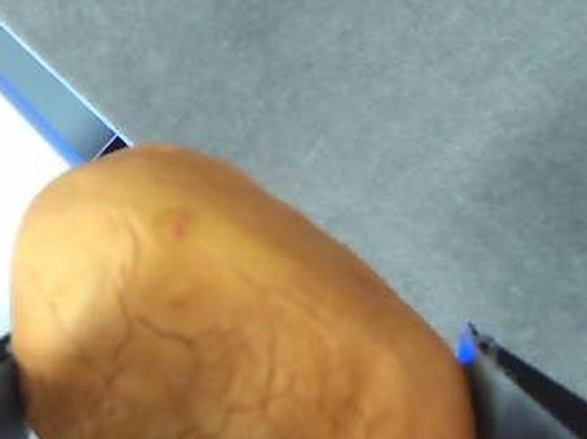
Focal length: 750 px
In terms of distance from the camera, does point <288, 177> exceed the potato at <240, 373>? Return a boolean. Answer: true
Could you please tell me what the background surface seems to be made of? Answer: It seems to be made of a soft, felt-like or carpet-like material, though the blur makes it hard to be certain.
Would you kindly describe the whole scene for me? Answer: A large, lumpy item with a creased skin fills the lower left of the view, close to the camera, above a plain grey background. Part of something white and blue shows at the left edge, and dark parts, probably of the gripper, appear at the lower left and lower right.
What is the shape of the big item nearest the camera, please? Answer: Rounded and elongated, like an uneven oval.
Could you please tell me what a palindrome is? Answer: A palindrome is a word or phrase that reads the same forwards and backwards, such as "level".
